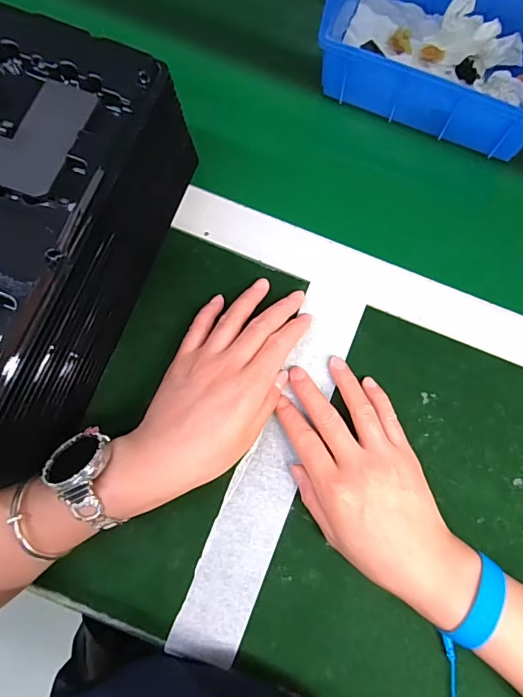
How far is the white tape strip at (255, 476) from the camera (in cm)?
34.3
